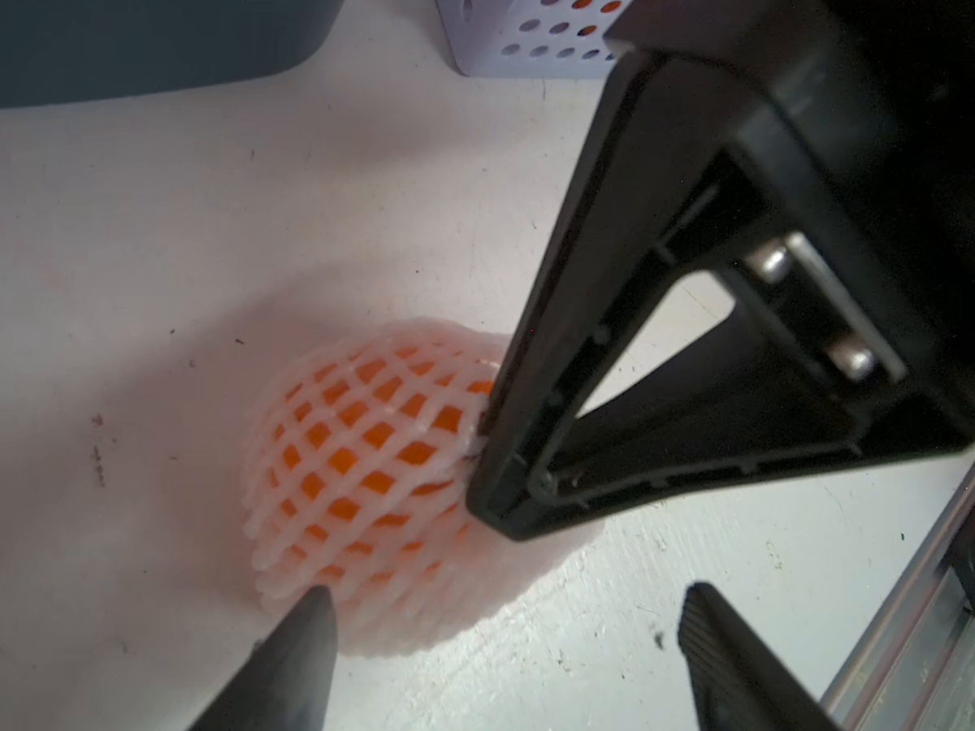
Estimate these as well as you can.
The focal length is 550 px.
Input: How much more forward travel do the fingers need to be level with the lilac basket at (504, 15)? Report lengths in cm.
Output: 16 cm
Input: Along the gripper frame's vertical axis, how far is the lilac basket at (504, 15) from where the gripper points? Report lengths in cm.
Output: up by 9 cm
